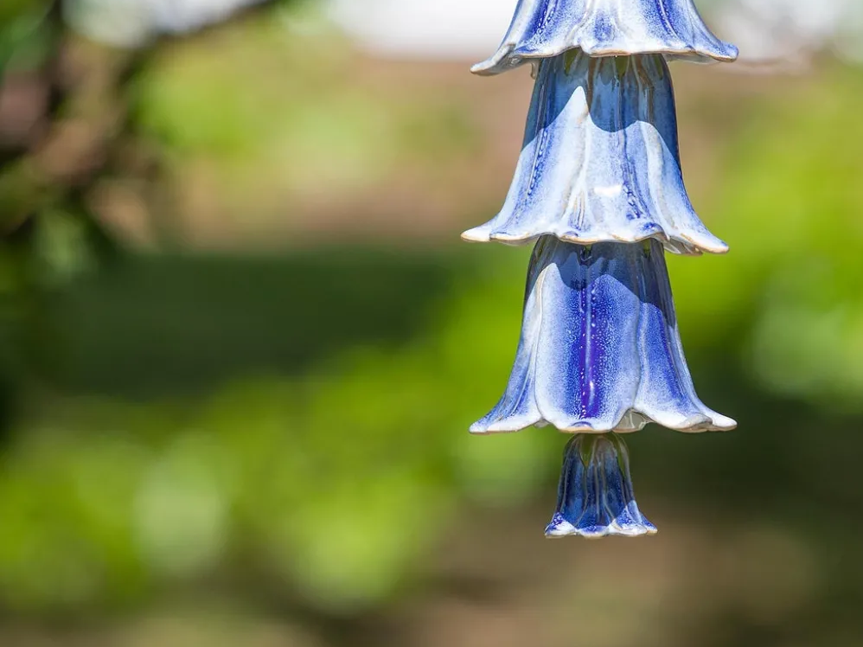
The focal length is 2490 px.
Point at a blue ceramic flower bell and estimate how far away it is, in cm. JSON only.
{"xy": [601, 172], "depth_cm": 70.4}
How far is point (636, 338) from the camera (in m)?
0.710
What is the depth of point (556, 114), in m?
0.718
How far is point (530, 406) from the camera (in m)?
0.706
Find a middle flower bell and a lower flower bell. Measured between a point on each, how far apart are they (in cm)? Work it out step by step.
Middle flower bell: pixel (601, 158), depth ~ 70.7 cm
Lower flower bell: pixel (598, 345), depth ~ 70.5 cm
Gap in the image plane ~ 5.3 cm
Depth gap = 70.7 - 70.5 = 0.2 cm
Distance = sqrt(gap in the image plane**2 + depth gap**2) = sqrt(5.3**2 + 0.2**2) = 5.3 cm
